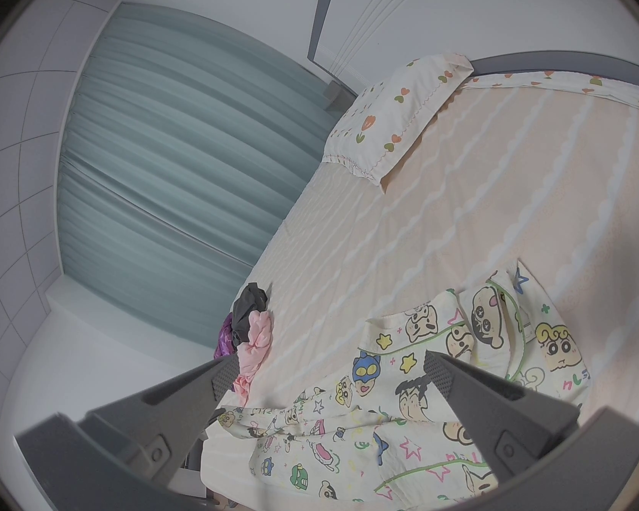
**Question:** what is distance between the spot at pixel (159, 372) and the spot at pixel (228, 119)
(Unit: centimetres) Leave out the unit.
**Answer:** 283.7

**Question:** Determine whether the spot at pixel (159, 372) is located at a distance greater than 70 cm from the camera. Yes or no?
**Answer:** Yes.

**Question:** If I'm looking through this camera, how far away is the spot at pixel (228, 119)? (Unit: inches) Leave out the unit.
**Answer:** 47.9

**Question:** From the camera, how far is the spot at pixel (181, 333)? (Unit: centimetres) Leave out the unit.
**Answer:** 223.5

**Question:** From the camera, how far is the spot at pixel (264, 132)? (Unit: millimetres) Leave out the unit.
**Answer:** 1317

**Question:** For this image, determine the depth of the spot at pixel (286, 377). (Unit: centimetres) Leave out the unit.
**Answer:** 41.1

